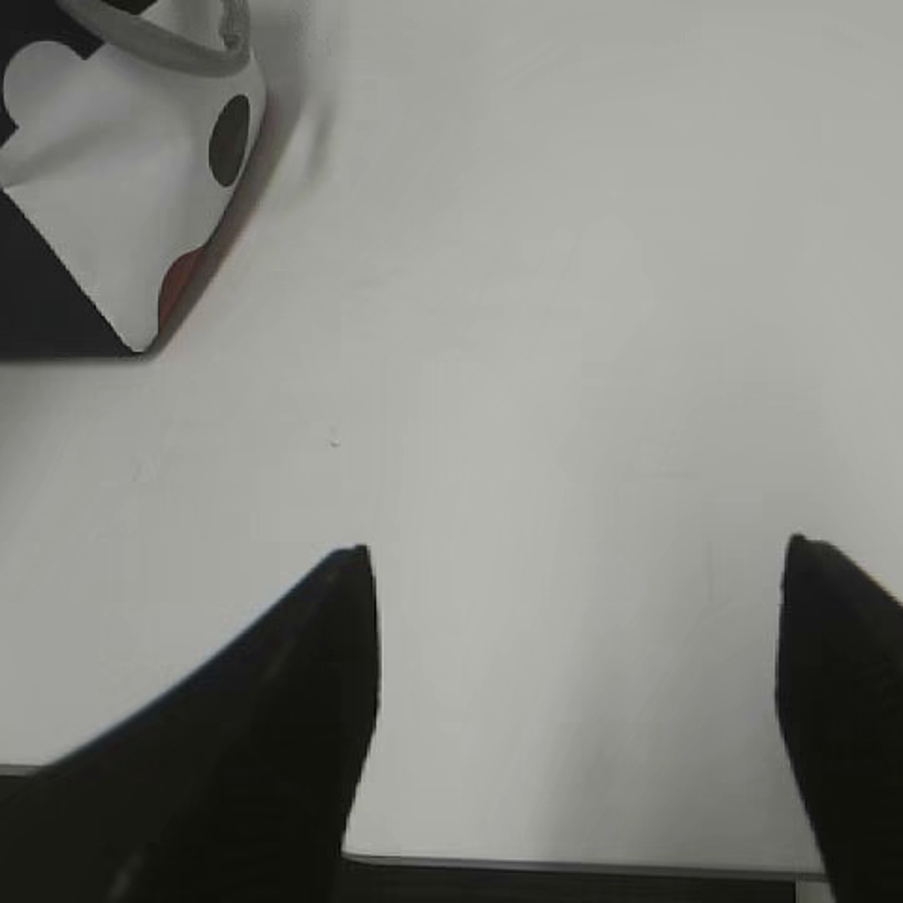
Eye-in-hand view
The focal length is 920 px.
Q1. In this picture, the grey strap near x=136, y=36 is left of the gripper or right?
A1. My answer: left.

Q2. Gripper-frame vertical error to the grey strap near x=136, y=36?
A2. It's 2.2 inches up in the gripper's frame.

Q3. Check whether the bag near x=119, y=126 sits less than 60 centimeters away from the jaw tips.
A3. Yep.

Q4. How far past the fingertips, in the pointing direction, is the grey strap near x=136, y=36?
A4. 13.0 inches ahead.

